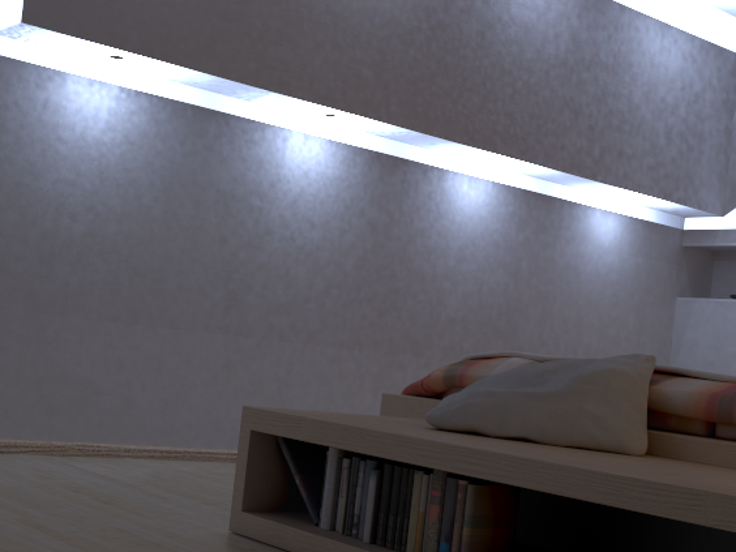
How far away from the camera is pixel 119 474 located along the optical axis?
11.7 feet

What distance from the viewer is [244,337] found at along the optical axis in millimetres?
4410

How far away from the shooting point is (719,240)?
610 cm

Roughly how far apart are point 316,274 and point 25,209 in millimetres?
1274

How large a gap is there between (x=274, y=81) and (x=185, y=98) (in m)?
0.33

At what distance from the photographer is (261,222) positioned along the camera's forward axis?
445cm

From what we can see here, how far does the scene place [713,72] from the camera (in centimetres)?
601

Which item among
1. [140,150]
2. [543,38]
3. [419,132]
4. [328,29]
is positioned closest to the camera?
[140,150]

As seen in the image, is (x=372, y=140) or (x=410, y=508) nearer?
(x=410, y=508)

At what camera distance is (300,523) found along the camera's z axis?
2.64m

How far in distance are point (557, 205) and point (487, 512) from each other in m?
3.43

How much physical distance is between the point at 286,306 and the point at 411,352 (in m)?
0.71

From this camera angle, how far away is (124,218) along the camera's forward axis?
406cm

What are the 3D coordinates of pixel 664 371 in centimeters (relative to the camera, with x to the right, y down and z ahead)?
(73, 24, 295)

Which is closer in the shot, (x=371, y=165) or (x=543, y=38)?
(x=371, y=165)

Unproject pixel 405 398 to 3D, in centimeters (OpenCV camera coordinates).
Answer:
(10, 35, 328)

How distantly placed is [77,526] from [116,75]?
77.3 inches

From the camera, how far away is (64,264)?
3902 mm

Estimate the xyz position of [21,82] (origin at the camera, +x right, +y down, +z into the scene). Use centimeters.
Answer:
(-115, -65, 379)

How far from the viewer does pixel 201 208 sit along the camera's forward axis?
14.0 ft

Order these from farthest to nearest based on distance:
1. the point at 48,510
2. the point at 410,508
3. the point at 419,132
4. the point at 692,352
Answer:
the point at 692,352
the point at 419,132
the point at 48,510
the point at 410,508

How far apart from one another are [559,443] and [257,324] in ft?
6.74

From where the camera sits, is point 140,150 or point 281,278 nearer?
point 140,150
